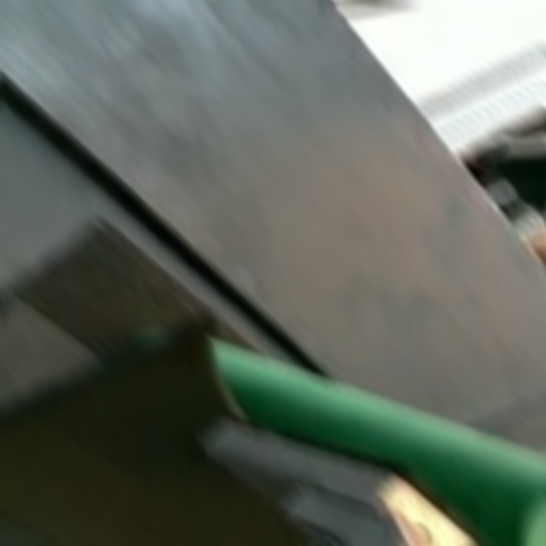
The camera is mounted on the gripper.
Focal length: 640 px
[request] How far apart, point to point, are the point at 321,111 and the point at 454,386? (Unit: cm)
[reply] 23.5
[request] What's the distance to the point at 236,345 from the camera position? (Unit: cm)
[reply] 27.7
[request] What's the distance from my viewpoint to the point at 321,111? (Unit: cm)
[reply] 44.8
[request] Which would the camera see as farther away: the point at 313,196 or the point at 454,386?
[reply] point at 454,386
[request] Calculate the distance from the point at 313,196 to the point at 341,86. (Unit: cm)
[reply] 8.4
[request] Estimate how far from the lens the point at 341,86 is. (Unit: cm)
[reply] 45.8
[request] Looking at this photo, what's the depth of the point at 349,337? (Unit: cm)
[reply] 46.2
